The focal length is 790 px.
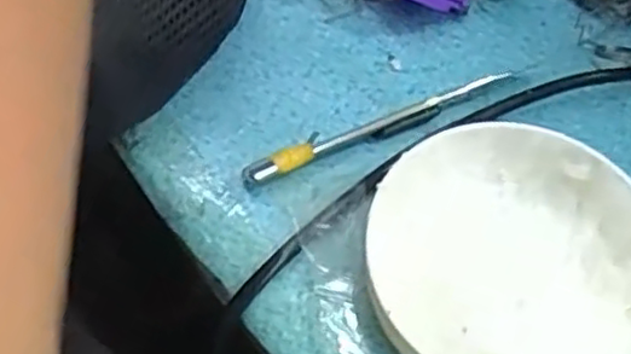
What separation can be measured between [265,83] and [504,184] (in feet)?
0.368

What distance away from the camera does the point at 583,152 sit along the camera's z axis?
304 mm

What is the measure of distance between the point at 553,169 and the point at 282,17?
5.73 inches

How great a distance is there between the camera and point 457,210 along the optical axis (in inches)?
11.79

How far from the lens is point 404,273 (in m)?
0.275

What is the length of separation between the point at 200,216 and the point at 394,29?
0.432ft

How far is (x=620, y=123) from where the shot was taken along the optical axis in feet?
1.143

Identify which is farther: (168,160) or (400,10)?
(400,10)

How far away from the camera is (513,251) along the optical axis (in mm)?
295

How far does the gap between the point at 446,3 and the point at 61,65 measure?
0.196 metres

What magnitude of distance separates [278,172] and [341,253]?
0.042 meters

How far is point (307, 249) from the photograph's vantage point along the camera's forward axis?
11.76 inches

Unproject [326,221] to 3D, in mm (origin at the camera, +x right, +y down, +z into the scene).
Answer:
(4, 17, 306)

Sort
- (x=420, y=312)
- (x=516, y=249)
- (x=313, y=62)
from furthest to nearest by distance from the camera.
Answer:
(x=313, y=62), (x=516, y=249), (x=420, y=312)

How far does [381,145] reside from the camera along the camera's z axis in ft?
1.076

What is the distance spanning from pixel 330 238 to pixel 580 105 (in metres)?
0.131

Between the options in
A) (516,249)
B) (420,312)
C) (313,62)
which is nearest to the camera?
(420,312)

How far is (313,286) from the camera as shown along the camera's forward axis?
0.293 m

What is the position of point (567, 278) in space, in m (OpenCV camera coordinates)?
(0.091, 0.037, 0.288)

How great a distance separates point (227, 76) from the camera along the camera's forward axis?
0.351m

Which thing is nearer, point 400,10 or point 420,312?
point 420,312

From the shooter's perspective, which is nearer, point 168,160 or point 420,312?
point 420,312

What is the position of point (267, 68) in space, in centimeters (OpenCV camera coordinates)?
(-2.1, -4.9, 35.6)
